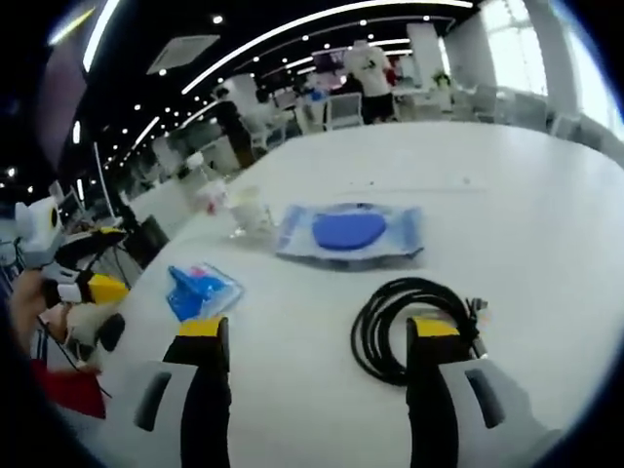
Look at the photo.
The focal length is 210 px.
Q1. Taking depth into account, what's the distance between the spot at pixel (381, 119) and the spot at pixel (289, 81) in feet? Leave out the unit.
A1. 5.6

Q2. Depth of the spot at pixel (259, 111) minus depth of the spot at pixel (359, 293) in feet? Leave out the unit.
A2. 7.3

Q3. Distance from camera: which is greater, the spot at pixel (289, 81) or the spot at pixel (381, 119)?
A3. spot at pixel (289, 81)

Q4. how far between the spot at pixel (259, 111) and the spot at pixel (295, 387)
Give it in feet. Leave out the unit.
A4. 9.8

